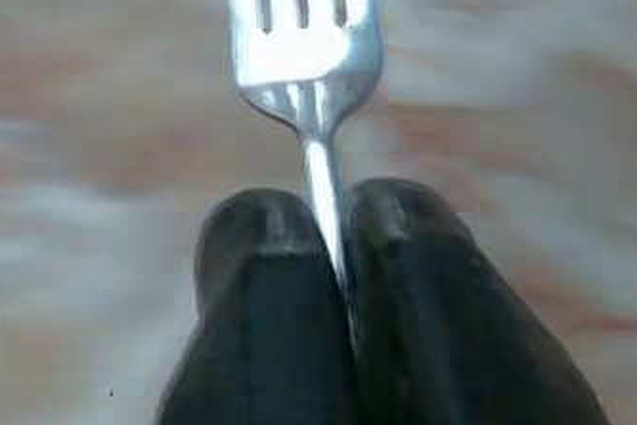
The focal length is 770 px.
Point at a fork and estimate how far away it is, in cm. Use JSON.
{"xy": [308, 69], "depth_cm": 11.4}
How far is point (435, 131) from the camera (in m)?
0.213
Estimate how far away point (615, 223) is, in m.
0.183
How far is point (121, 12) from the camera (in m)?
0.281
